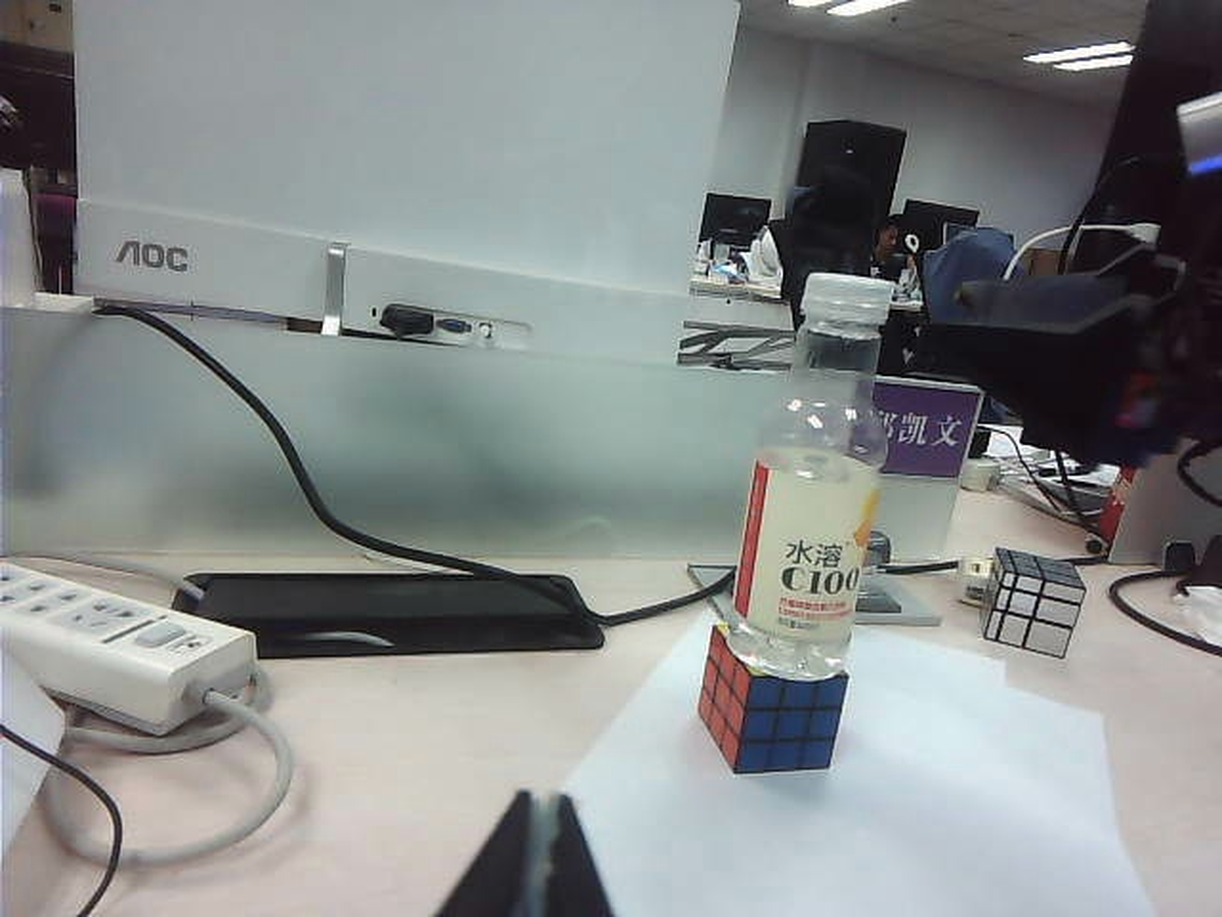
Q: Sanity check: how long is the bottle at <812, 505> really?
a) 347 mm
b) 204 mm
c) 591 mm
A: b) 204 mm
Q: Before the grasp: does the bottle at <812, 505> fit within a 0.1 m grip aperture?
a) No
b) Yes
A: b) Yes
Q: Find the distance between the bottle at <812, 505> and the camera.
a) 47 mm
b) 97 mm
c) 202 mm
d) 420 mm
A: d) 420 mm
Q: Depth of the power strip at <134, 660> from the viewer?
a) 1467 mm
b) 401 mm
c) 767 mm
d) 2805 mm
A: b) 401 mm
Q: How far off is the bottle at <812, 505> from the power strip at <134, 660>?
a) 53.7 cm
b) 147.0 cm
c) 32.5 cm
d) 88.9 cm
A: c) 32.5 cm
